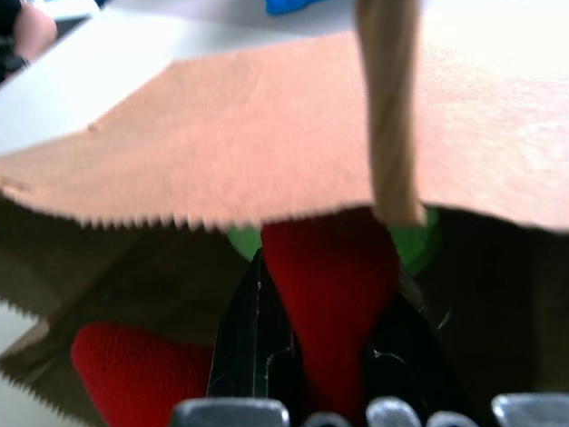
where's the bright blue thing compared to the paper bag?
behind the bag, on the white surface

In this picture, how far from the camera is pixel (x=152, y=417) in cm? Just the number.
7.7

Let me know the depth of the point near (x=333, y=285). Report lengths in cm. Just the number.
6.0

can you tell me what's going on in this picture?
a close-up of a gripper at the mouth of a brown paper bag on a white surface, with soft-looking red shapes in front and something green behind them.

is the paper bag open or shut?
the paper bag is open.

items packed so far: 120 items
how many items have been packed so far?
120 items have been packed so far.

